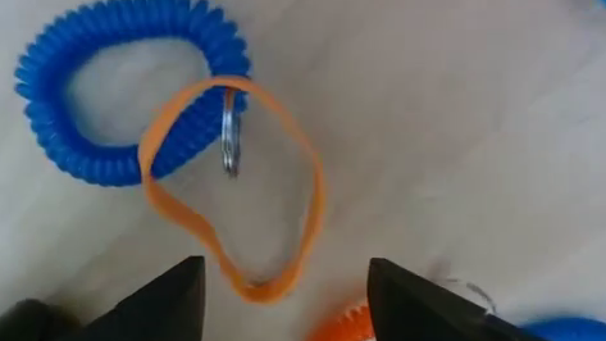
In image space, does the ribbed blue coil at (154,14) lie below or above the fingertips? above
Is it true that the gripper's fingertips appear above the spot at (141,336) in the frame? yes
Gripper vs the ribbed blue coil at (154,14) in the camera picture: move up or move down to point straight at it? up
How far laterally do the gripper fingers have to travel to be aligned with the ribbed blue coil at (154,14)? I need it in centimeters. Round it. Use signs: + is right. -3
